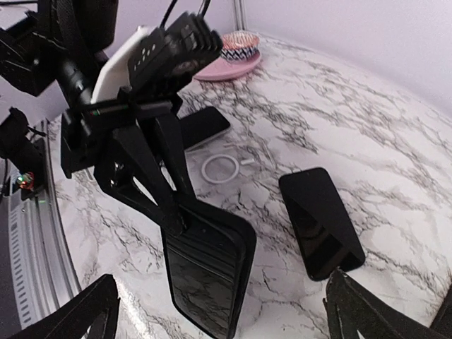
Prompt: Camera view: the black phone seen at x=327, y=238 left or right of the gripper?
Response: Going by the photo, right.

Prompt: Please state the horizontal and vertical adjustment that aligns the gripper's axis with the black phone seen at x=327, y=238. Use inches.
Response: It's 4.8 inches right and 3.8 inches down in the gripper's frame.

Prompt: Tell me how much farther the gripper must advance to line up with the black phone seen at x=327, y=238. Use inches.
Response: Still 5.1 inches.

